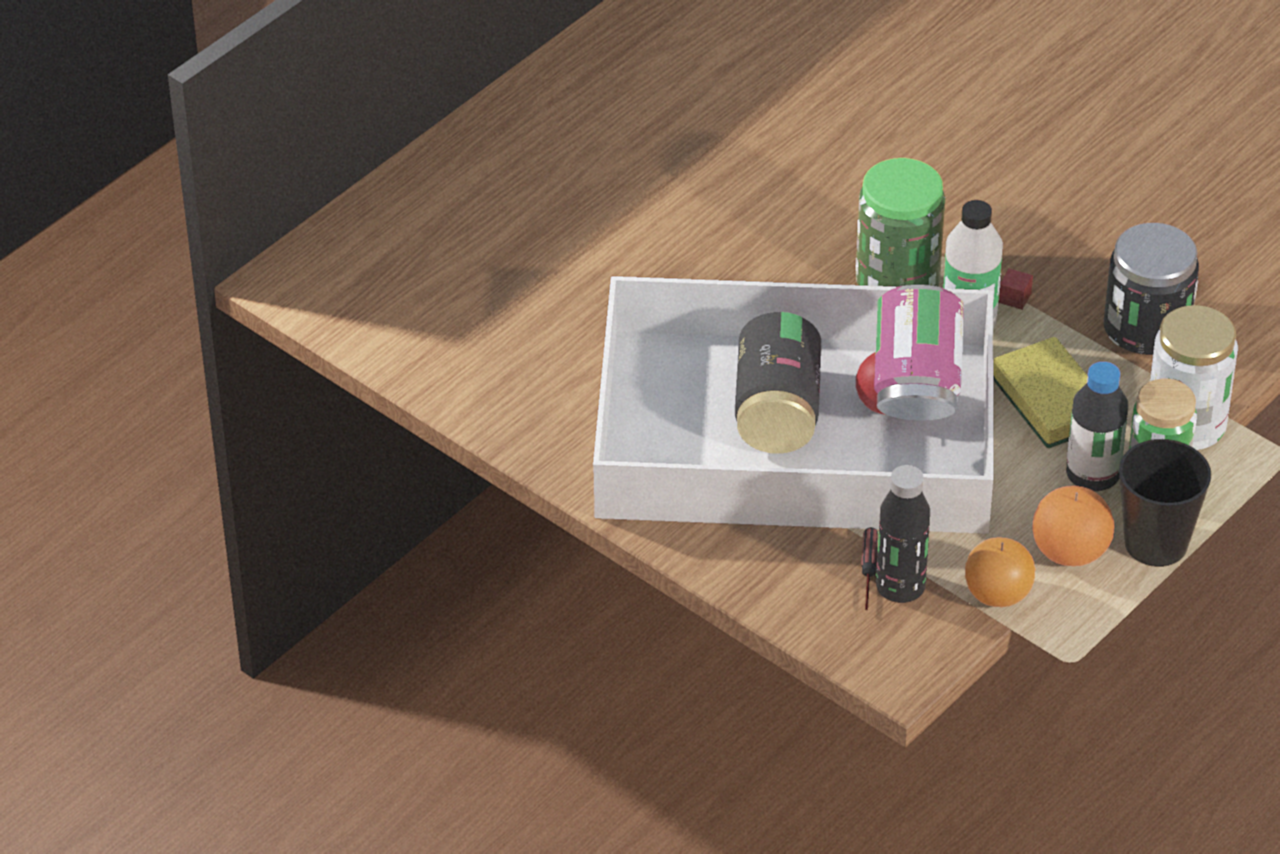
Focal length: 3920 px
| the surface at [695, 432] distance to camera (meters) | 3.87 |
| the cup at [1161, 499] distance from viewpoint (meters) | 3.77 |
| the surface at [589, 551] depth from viewpoint (meters) | 4.59 |
| distance from camera to the bottle at [903, 537] (meters) | 3.65 |
| the jar at [918, 352] depth (from camera) (meters) | 3.76 |
